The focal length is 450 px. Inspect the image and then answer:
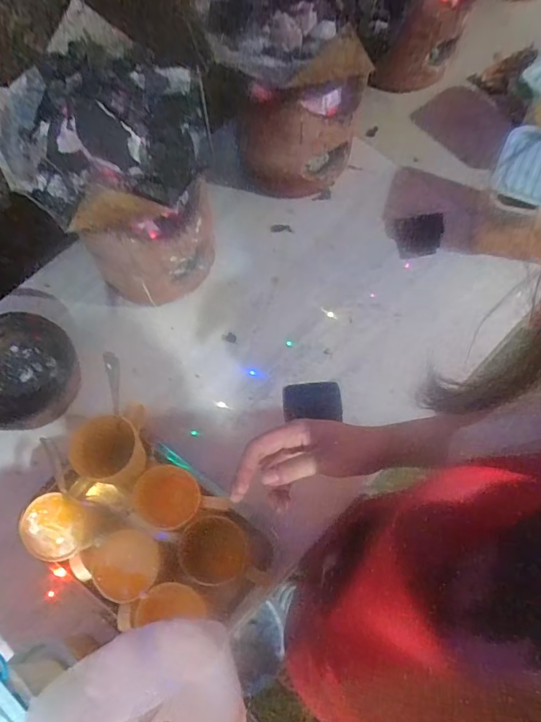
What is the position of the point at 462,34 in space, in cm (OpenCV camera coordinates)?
(33.1, -54.6, 88.0)

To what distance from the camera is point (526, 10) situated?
3.274ft

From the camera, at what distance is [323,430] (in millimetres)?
377

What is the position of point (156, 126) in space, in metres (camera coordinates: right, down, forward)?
(-0.119, -0.235, 0.505)

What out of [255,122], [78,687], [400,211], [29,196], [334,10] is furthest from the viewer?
[400,211]

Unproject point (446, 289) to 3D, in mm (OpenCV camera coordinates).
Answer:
(270, -100, 718)

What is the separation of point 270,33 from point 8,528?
0.693 metres

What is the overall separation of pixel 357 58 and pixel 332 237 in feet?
0.871

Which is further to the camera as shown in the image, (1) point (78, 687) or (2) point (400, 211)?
(2) point (400, 211)

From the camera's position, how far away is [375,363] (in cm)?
67.5

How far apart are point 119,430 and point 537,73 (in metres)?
0.790

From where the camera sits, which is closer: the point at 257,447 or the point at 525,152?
the point at 257,447

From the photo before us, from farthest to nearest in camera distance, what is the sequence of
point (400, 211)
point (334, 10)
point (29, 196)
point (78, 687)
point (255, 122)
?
1. point (400, 211)
2. point (255, 122)
3. point (334, 10)
4. point (29, 196)
5. point (78, 687)

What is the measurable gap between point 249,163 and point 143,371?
353 millimetres

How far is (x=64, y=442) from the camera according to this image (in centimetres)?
62.5

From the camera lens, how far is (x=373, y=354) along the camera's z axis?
0.683 m

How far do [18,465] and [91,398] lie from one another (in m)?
0.136

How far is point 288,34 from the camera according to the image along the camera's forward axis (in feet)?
1.902

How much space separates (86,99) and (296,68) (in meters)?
0.249

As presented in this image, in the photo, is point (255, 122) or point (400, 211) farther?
point (400, 211)

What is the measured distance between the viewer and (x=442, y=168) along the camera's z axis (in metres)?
0.824

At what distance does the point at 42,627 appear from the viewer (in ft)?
1.674

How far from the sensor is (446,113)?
857 mm
